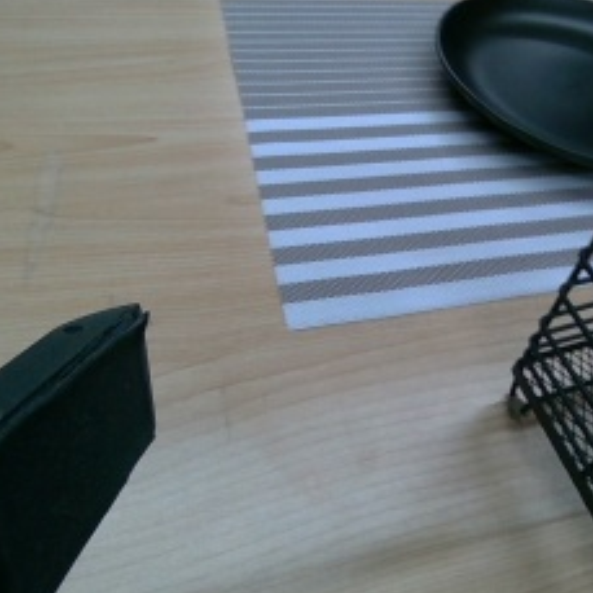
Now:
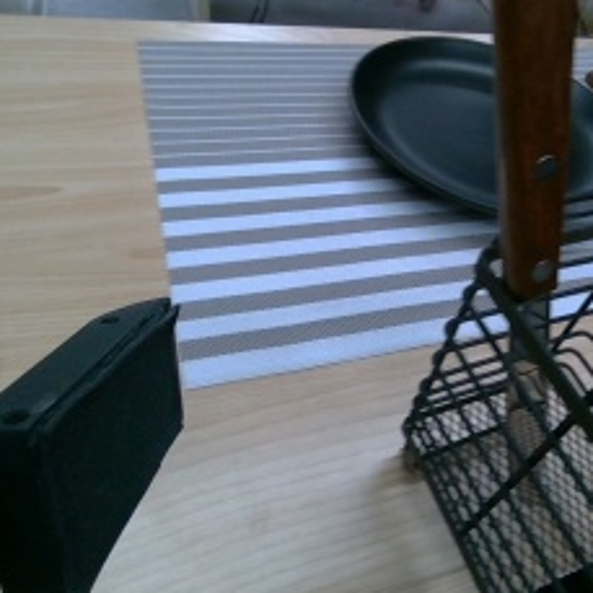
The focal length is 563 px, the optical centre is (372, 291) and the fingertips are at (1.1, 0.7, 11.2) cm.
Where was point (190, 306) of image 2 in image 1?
[287, 252]
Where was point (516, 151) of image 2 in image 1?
out of view
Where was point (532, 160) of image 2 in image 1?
out of view
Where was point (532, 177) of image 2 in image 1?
out of view
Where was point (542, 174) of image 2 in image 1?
out of view
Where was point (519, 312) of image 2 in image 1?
out of view
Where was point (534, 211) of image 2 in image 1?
out of view
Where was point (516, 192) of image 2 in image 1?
out of view
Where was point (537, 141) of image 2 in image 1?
out of view
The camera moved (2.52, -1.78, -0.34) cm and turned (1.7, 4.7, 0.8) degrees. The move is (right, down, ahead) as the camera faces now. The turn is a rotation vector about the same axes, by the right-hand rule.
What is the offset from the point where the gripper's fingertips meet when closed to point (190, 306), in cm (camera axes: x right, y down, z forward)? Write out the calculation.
Same point in image 1: (287, 252)
Lens distortion: small
With the camera's turn undone = (287, 252) rotated by (-1.7, -4.7, -0.8) degrees = (239, 270)
Parallax in x = 239 - 190 = 49 px
Pixels from centre = 239 - 372 = -133 px
Depth = (focal length × move right - pixels from centre × move ahead) / parallax = (563 × 2.52 - (-133) × (-0.34)) / 49 = (1418.76 - 45.22) / 49 = 1373.54 / 49 = 28.0 cm
Right of the camera = (x - centre x) × depth / focal length = (190 - 372) × 28.0 / 563 = -9.1 cm
Down from the camera = (y - centre y) × depth / focal length = (306 - 291) × 28.0 / 563 = 0.7 cm
Offset = (right, down, depth) - fingertips = (-9.1, 0.7, 28.0) - (1.1, 0.7, 11.2) = (-10.2, 0.0, 16.8) cm
Between the fingers? no
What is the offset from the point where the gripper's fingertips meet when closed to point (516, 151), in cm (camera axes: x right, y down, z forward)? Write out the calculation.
Same point in image 1: out of view, so can't triangulate
Depth by eye ≈ 12.2 cm
Right of the camera = (x - centre x) × depth / focal length = (516 - 372) × 12.2 / 563 = 3.1 cm
Down from the camera = (y - centre y) × depth / focal length = (151 - 291) × 12.2 / 563 = -3.0 cm
Offset = (right, down, depth) - fingertips = (3.1, -3.0, 12.2) - (1.1, 0.7, 11.2) = (2.0, -3.7, 1.0) cm
Between the fingers? no
